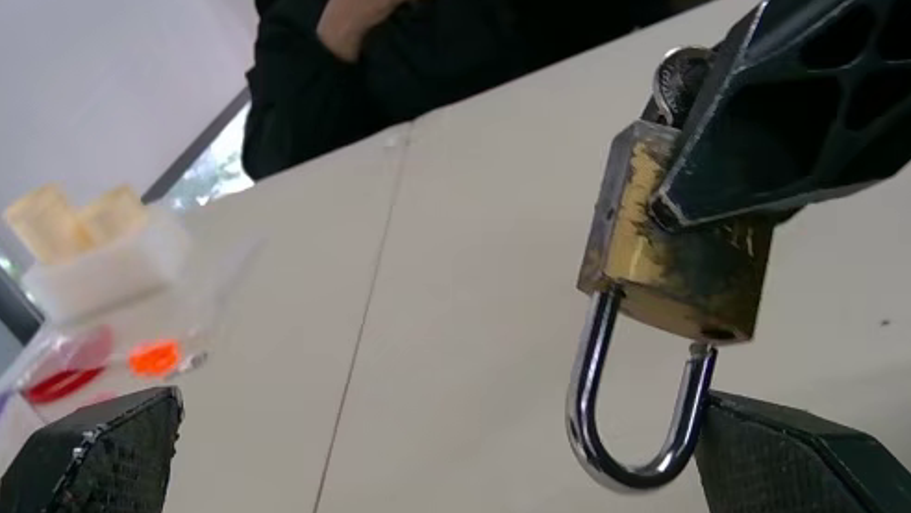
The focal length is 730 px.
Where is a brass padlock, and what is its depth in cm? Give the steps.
Position in the image: (689, 284)
Opposite edges: (596, 212), (767, 255)
Size in the image = √((767 - 596)² + (255 - 212)²) = 176 px
Real size ≈ 2.2 cm
Depth = focal length × real size / size in the image = 730 × 2.2 / 176 = 9.1 cm
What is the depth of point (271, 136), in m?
0.966
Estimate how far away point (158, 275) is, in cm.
60.2
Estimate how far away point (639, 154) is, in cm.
9.6
